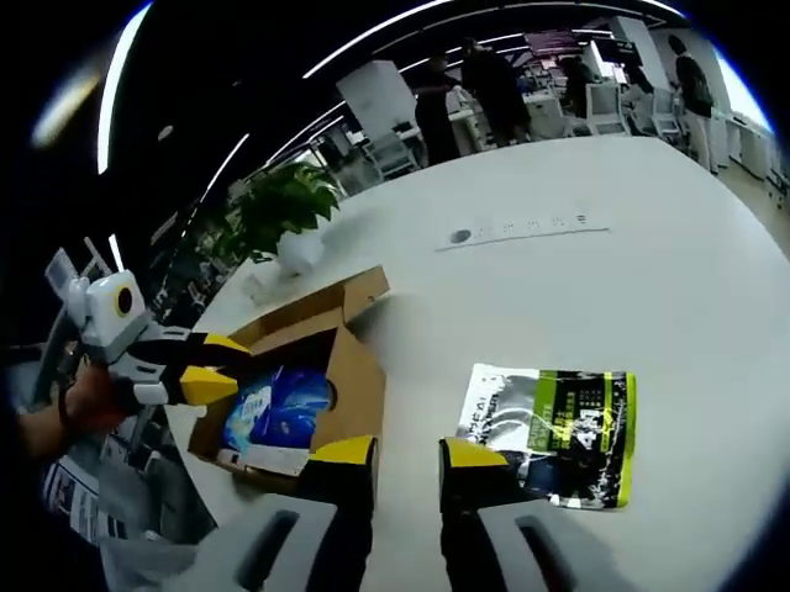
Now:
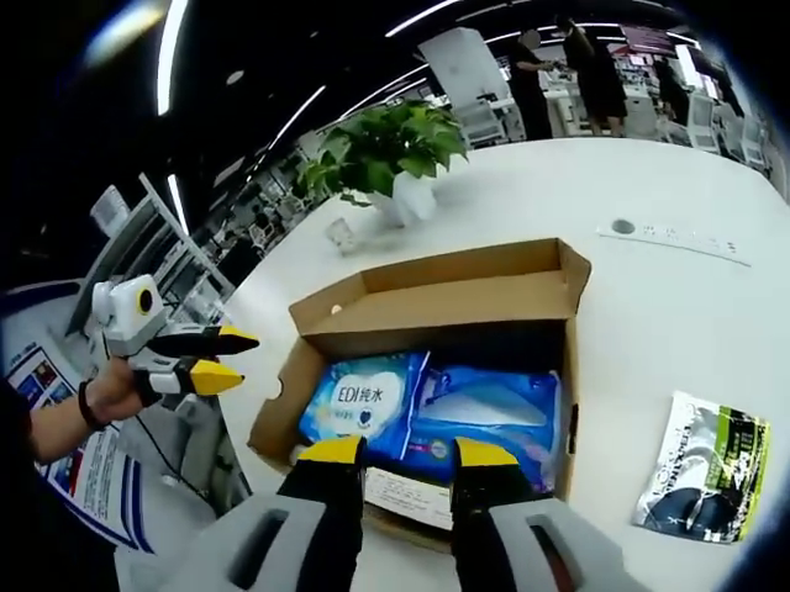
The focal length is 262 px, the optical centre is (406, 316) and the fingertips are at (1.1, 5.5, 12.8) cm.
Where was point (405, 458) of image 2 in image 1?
[270, 437]
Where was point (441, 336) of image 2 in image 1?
[285, 354]
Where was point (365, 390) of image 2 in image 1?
[256, 401]
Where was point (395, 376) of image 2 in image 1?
[269, 388]
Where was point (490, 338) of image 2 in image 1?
[306, 349]
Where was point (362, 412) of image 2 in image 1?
[254, 416]
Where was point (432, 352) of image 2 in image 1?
[284, 365]
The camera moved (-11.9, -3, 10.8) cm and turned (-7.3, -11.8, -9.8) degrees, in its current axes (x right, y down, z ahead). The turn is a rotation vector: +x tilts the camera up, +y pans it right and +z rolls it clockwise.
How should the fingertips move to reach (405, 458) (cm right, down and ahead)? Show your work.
Same point in image 1: (270, 437)
Lens distortion: too large to triangulate
Estimated depth ≈ 18.3 cm
Right of the camera ≈ -0.1 cm
Down from the camera ≈ 11.1 cm
Offset = (right, down, depth) - fingertips = (-0.1, 11.1, 18.3) - (1.1, 5.5, 12.8) = (-1.2, 5.6, 5.5) cm
Between the fingers? no
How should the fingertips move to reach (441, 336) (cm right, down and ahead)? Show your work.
Same point in image 1: (285, 354)
Lens distortion: too large to triangulate
Estimated depth ≈ 21.2 cm
Right of the camera = (x - centre x) × depth / focal length = (441 - 406) × 21.2 / 262 = 2.8 cm
Down from the camera = (y - centre y) × depth / focal length = (336 - 316) × 21.2 / 262 = 1.6 cm
Offset = (right, down, depth) - fingertips = (2.8, 1.6, 21.2) - (1.1, 5.5, 12.8) = (1.7, -3.9, 8.4) cm
Between the fingers? no
